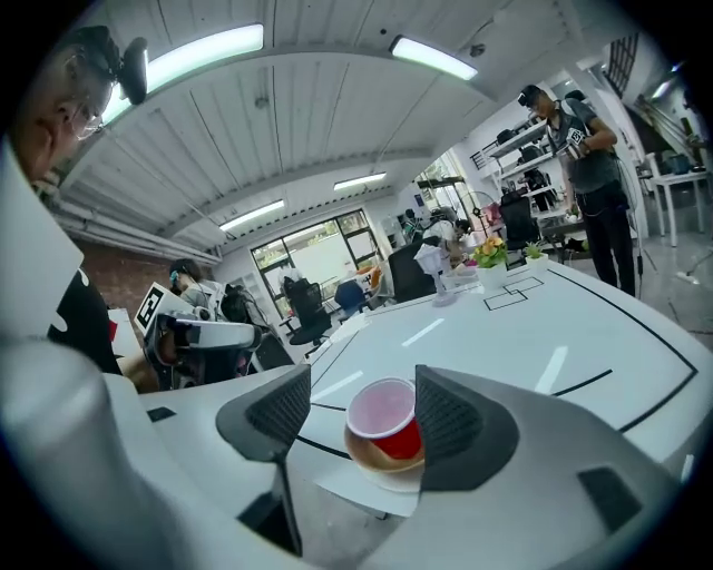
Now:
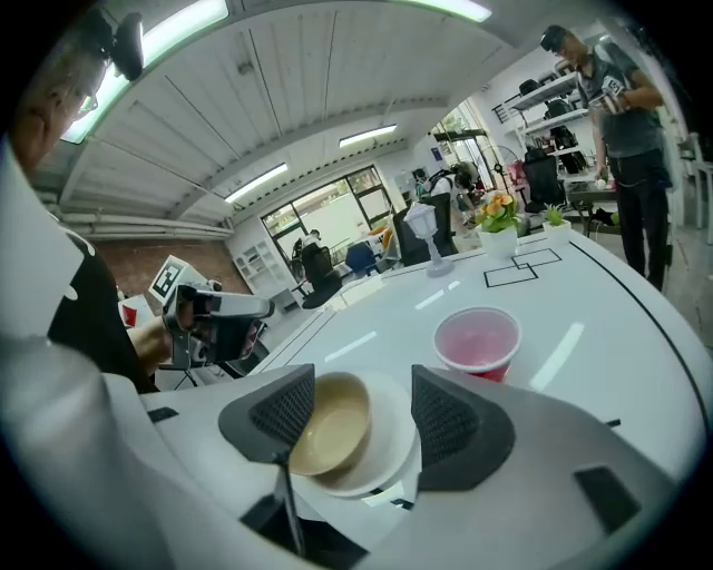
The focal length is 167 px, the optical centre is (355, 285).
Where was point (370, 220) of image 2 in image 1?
[357, 260]
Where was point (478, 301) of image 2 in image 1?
[482, 323]
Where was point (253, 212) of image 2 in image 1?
[243, 243]
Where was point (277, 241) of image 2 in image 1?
[265, 274]
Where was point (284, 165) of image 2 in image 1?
[280, 201]
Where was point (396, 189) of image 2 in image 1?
[382, 232]
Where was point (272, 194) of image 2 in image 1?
[264, 228]
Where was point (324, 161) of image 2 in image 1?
[317, 202]
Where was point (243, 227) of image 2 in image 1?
[231, 257]
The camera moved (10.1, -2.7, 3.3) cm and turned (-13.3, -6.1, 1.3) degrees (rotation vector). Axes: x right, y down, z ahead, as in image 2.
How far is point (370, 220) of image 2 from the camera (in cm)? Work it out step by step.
Same point in image 1: (357, 260)
Lens distortion: small
Corrected for the turn = (357, 260) rotated by (13.3, 6.1, -1.3) degrees = (375, 218)
Disparity in x = 375 - 370 = 5 px, too small to triangulate
Depth ≈ 409.6 cm
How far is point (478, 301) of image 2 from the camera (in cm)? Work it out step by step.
Same point in image 1: (482, 323)
Lens distortion: too large to triangulate
Depth ≈ 25.3 cm
